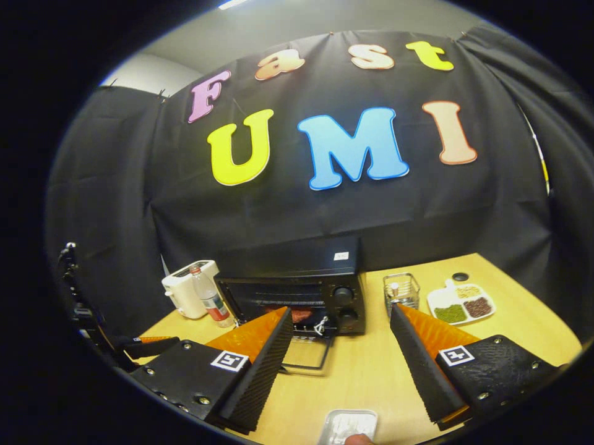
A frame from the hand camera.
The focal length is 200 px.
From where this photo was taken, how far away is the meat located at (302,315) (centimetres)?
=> Maybe 37 cm.
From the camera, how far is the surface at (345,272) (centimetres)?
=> Depth: 32 cm.
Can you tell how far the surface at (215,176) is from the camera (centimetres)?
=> Around 76 cm.
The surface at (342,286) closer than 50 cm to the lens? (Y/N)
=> Y
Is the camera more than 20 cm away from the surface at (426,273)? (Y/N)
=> Y
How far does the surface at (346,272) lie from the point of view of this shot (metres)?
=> The camera is 0.32 m from the surface at (346,272).
